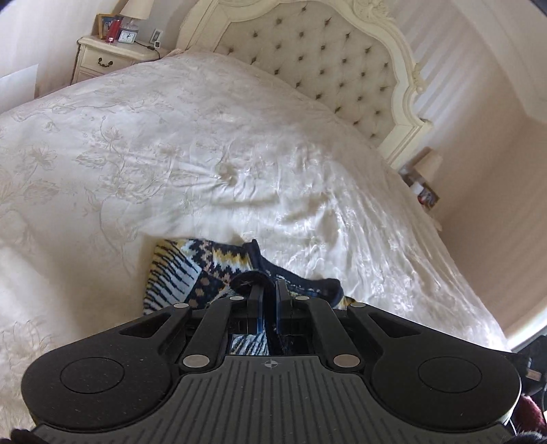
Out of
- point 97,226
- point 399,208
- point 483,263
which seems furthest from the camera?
point 483,263

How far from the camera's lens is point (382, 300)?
53.4cm

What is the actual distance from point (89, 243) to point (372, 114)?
1.793m

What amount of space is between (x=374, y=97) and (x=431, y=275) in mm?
1291

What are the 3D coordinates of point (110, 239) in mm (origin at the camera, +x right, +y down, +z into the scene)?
(-212, 14, 289)

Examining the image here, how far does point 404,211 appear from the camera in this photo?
1.168 m

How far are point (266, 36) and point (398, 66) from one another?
894 millimetres

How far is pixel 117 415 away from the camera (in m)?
0.036

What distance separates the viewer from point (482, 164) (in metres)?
1.755

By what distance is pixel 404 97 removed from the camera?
1.450m

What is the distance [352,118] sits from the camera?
157.8 cm

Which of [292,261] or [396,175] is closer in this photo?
[292,261]

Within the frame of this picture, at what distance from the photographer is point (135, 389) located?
46 millimetres

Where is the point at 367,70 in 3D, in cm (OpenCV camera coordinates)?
(63.8, -103.9, 134.1)

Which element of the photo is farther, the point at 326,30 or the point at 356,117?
the point at 356,117

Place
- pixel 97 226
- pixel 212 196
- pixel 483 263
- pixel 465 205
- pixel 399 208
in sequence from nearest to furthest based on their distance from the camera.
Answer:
pixel 97 226, pixel 212 196, pixel 399 208, pixel 483 263, pixel 465 205

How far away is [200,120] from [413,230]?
3.276 ft

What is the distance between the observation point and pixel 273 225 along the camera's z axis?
515 mm

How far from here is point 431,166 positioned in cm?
170.8

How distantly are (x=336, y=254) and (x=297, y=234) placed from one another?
10.9cm

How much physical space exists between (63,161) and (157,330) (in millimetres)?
396

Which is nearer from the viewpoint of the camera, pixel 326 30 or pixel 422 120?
pixel 326 30

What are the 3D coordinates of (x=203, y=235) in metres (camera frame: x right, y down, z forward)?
(-0.105, 0.010, 0.391)
